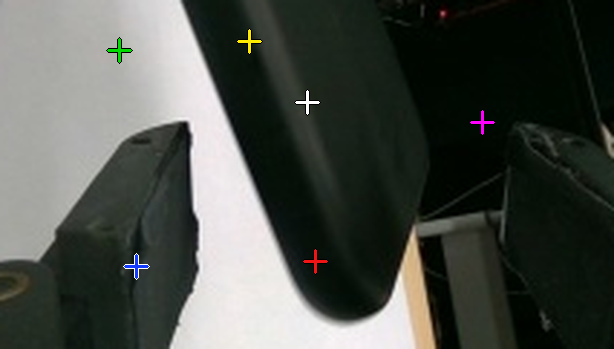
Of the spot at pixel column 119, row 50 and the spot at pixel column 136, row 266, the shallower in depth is the spot at pixel column 136, row 266.
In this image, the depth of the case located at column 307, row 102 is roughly 8.2 centimetres.
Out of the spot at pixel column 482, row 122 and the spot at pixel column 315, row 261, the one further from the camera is the spot at pixel column 482, row 122.
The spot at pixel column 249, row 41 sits 7.7 centimetres from the camera.
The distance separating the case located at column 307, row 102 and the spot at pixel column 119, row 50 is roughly 17.7 centimetres.
